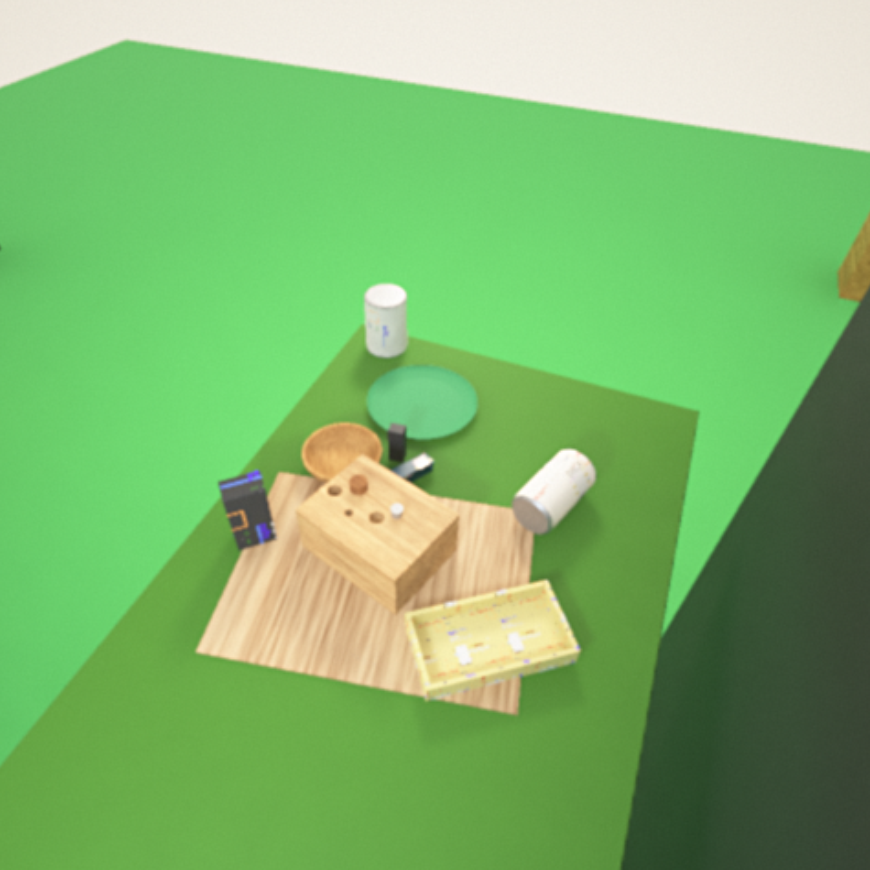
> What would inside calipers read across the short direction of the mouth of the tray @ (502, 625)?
roughly 8.8 cm
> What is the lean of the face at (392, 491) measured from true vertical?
roughly 90 degrees
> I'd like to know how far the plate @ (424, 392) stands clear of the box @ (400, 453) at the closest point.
roughly 2.6 cm
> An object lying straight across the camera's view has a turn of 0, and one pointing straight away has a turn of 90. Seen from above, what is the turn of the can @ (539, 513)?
roughly 50 degrees
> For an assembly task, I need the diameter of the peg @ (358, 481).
roughly 2.4 cm
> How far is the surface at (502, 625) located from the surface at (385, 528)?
roughly 18.8 cm
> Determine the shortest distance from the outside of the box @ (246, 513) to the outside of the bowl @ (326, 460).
roughly 8.2 cm
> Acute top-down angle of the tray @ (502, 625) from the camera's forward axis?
roughly 72 degrees
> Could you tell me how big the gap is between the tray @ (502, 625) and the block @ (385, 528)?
roughly 1.8 cm
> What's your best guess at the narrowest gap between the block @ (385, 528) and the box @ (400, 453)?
roughly 7.2 cm
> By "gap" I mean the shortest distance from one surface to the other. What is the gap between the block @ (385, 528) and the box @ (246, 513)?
roughly 3.6 cm
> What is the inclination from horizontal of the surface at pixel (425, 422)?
roughly 1 degree
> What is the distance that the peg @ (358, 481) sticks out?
roughly 1.5 cm
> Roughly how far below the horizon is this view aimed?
roughly 45 degrees
